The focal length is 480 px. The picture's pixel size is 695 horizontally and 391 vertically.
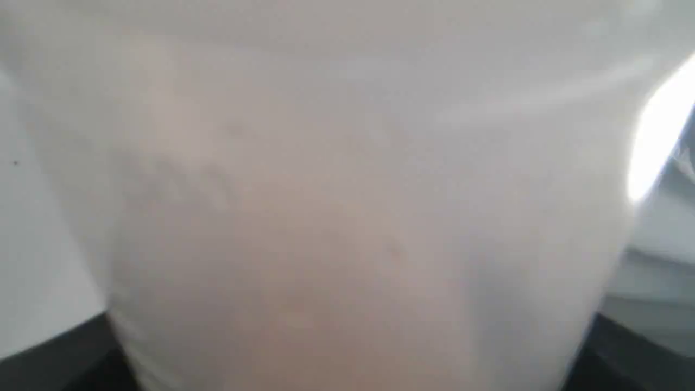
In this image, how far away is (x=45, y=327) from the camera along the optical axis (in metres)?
0.24

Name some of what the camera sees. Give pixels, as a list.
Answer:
- blurred bottle [348,218]

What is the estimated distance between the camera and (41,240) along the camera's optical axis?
0.822ft

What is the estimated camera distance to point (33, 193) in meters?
0.25

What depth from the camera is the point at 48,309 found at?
24.4 cm

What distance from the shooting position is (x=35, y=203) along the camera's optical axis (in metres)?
0.25

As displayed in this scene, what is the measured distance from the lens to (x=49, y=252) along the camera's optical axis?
0.25m

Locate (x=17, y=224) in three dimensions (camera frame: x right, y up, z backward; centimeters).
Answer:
(-16.5, -2.0, -24.3)

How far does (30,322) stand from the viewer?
236mm

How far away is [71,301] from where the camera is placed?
25.5 cm
